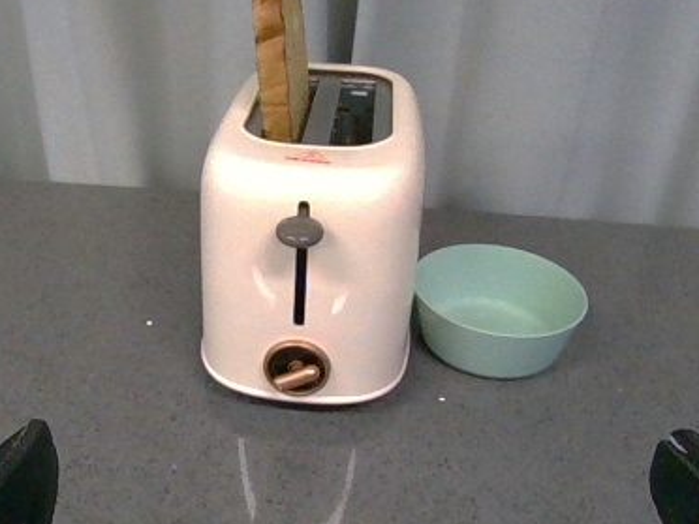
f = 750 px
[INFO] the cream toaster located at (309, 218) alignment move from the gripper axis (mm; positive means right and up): (6, -84)
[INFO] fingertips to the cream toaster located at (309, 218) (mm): 277
